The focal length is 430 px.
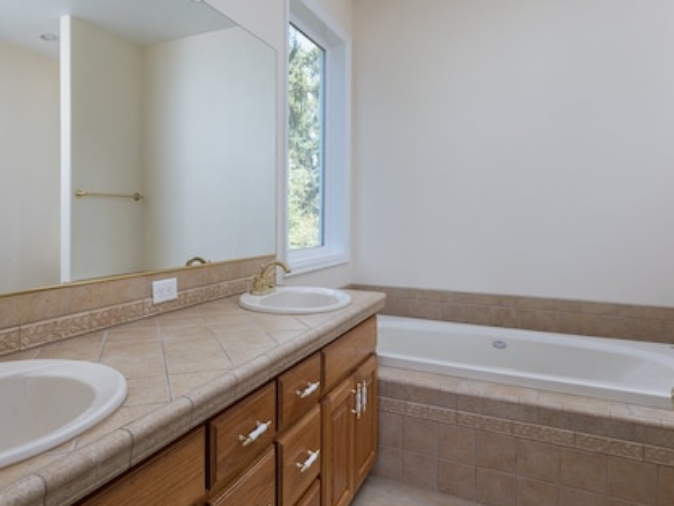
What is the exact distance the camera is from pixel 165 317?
139 cm

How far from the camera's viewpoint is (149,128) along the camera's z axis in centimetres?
146

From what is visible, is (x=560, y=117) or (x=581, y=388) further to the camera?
(x=560, y=117)

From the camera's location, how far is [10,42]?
96 centimetres

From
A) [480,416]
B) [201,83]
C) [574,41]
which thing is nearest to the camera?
[201,83]

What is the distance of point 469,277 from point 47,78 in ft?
8.29

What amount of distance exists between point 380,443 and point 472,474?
0.40m

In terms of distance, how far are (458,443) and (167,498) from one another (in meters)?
1.53

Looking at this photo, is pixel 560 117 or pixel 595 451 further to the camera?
pixel 560 117

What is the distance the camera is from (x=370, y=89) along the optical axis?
301 centimetres

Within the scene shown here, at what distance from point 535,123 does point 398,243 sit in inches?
43.6

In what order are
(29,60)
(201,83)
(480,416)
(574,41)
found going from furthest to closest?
1. (574,41)
2. (480,416)
3. (201,83)
4. (29,60)

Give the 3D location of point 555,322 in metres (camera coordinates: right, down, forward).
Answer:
(1.26, 0.39, 2.73)

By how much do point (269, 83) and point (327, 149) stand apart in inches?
40.6

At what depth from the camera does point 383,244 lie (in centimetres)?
309

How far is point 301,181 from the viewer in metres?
2.71

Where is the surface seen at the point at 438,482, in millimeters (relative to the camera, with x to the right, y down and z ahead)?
(432, 1002, 2062)

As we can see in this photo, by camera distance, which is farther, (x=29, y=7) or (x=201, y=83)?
(x=201, y=83)

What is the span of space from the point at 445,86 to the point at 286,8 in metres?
1.19

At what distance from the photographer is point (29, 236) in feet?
3.43

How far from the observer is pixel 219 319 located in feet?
4.58

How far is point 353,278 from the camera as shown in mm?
3178

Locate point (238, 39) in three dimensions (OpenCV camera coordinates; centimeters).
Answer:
(-44, -95, 181)
